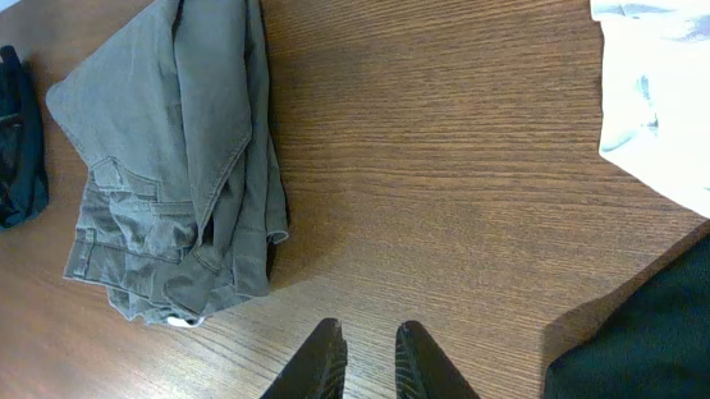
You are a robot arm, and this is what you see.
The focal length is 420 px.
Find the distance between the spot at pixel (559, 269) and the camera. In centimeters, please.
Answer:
Around 22.1 cm.
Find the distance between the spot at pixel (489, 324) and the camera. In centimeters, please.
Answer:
Around 24.7 cm.
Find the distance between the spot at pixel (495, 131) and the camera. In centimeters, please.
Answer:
Around 23.4 cm.
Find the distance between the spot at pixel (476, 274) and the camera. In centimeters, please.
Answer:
Around 24.9 cm.
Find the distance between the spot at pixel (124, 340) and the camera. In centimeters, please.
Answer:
Around 51.3 cm.
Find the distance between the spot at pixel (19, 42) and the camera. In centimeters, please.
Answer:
Around 62.9 cm.
